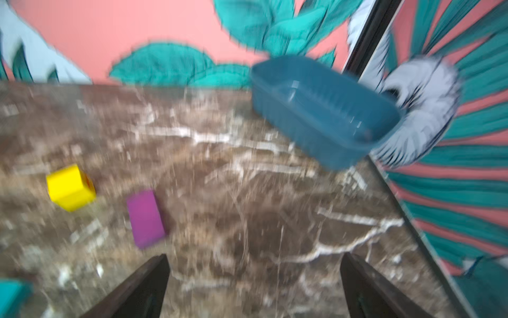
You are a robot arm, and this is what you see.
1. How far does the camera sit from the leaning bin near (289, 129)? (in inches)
11.6 inches.
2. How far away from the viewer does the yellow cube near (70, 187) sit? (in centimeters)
19.7 centimeters.
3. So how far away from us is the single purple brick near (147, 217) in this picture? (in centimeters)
20.0 centimeters.
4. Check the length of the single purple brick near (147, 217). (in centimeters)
6.2 centimeters.
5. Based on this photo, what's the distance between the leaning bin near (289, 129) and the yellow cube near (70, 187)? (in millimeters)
291 millimeters.
